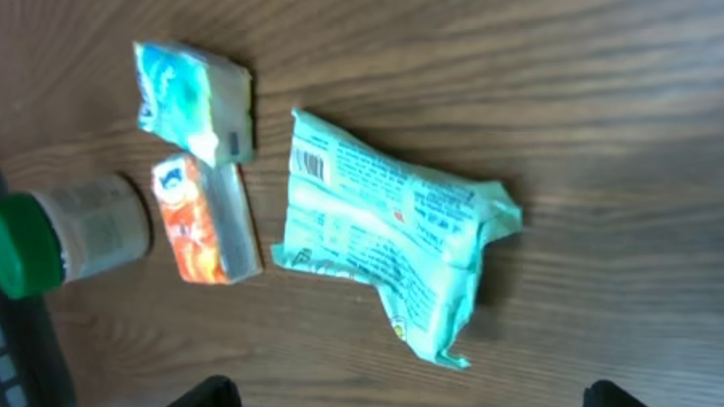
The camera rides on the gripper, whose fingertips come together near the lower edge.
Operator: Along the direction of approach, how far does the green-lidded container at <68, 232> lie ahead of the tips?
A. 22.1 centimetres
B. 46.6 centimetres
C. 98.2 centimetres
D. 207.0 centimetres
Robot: A
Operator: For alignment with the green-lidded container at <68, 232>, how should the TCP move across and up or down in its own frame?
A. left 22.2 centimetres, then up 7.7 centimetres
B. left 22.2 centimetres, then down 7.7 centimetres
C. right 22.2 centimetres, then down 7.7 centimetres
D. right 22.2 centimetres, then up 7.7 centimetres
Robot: B
